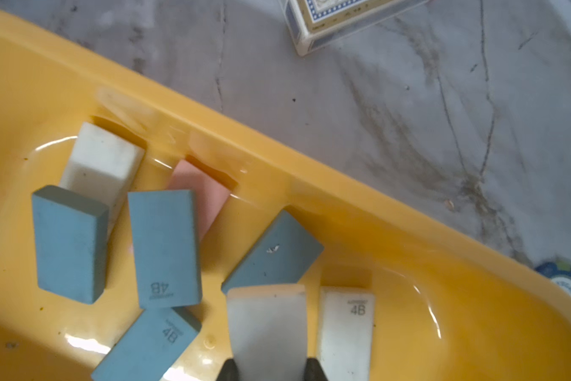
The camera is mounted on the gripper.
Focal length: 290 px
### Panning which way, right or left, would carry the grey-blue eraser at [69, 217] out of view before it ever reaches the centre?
right

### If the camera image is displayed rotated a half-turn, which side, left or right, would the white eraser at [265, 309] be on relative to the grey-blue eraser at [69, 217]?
left

